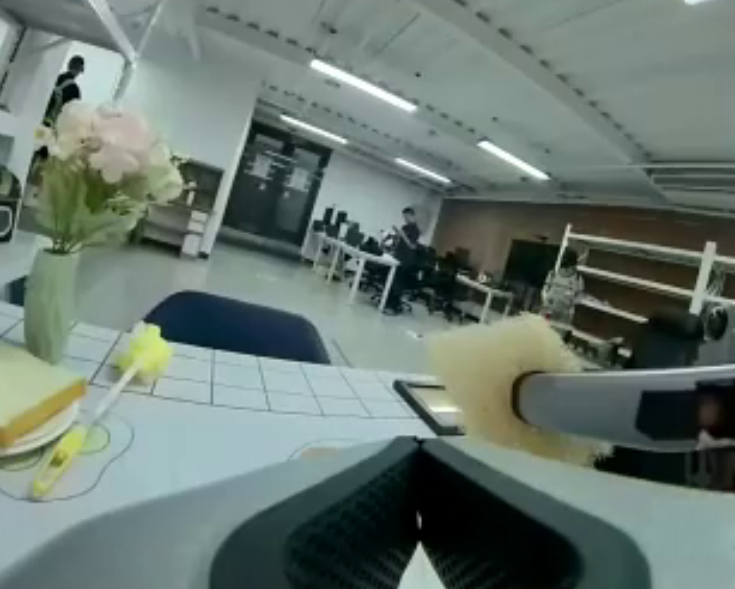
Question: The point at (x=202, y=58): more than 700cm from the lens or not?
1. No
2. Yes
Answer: 1

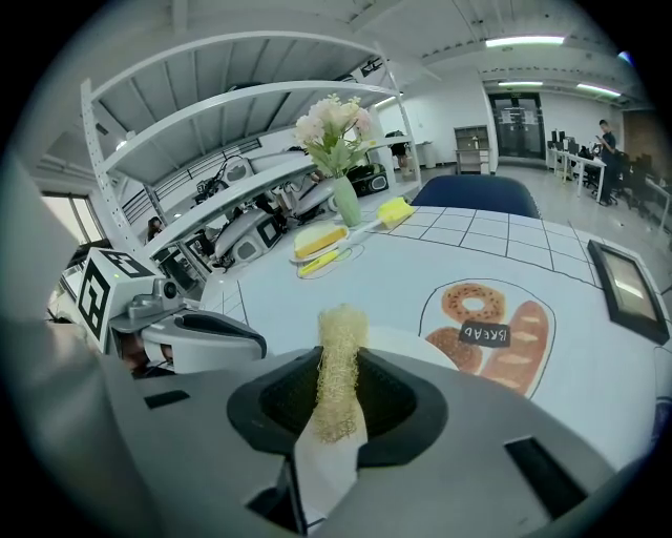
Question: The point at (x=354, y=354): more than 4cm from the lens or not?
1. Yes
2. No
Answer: 1

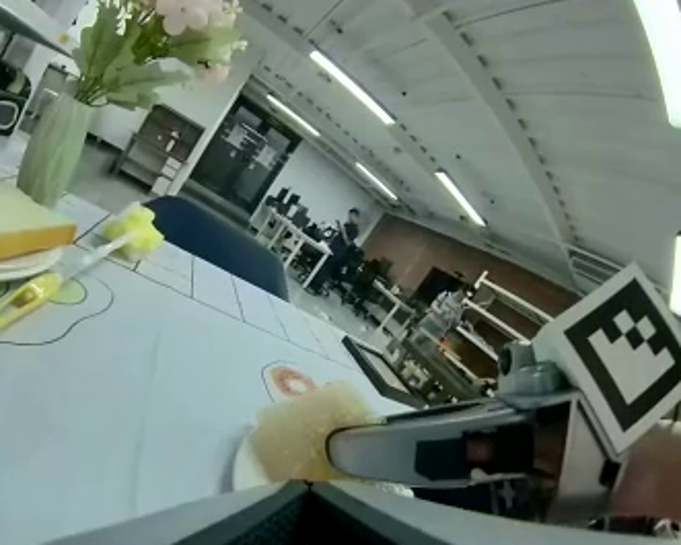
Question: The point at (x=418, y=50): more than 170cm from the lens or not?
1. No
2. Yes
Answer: 2

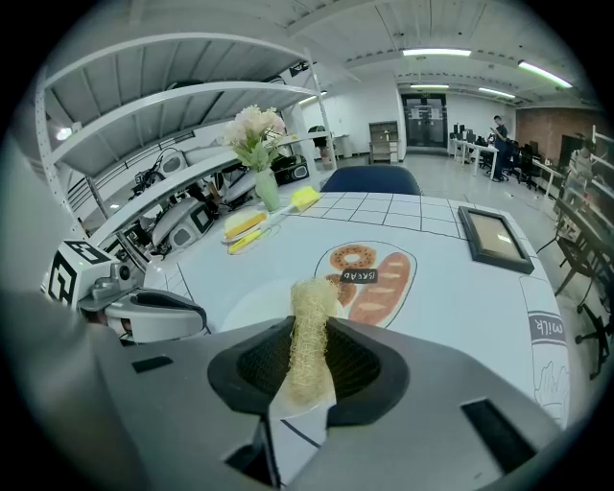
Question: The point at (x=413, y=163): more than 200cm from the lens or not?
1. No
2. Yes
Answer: 2

